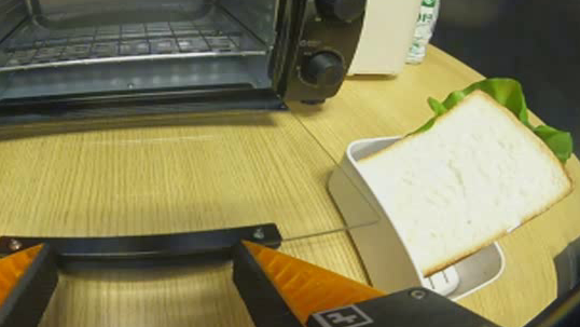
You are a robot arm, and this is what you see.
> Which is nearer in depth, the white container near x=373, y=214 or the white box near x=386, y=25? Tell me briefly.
The white container, by the look of it.
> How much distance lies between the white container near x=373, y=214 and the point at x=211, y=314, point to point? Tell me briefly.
Straight line: 11.4 cm.
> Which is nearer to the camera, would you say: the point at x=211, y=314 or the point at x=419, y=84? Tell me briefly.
Closer: the point at x=211, y=314
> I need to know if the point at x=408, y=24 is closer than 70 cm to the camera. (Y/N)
Y.
